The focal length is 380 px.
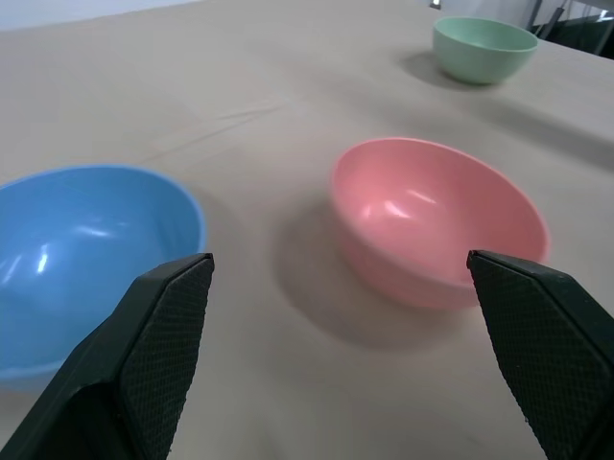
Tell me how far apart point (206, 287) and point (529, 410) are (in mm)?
77

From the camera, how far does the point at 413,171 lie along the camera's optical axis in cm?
28.8

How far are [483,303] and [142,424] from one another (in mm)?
81

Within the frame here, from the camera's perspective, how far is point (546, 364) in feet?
0.232

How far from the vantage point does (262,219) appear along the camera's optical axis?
0.288 meters

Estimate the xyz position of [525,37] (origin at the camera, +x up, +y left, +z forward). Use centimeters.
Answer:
(26.2, -29.4, 50.4)

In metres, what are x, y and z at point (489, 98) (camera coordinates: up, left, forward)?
(0.171, -0.233, 0.479)

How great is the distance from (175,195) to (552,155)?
1.236 feet

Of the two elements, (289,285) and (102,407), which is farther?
(289,285)

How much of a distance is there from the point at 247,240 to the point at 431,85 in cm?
36.3

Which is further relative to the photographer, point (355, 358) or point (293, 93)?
point (293, 93)

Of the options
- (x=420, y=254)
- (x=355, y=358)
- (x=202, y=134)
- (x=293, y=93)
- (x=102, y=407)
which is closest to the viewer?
(x=102, y=407)

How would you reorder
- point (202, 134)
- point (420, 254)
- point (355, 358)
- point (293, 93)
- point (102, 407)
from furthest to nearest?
point (293, 93) → point (202, 134) → point (420, 254) → point (355, 358) → point (102, 407)

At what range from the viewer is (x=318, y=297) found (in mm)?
240

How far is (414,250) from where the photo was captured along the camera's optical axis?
26.8cm

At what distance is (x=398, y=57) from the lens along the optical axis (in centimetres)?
56.0

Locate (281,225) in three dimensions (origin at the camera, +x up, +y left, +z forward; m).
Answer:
(0.004, 0.019, 0.284)

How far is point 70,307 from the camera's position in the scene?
221 mm

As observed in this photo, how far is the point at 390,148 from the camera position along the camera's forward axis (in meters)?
0.278

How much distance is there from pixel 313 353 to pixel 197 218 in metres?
0.098

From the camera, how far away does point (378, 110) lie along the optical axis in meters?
0.435

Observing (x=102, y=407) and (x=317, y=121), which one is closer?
(x=102, y=407)

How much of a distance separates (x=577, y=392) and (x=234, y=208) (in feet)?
0.848
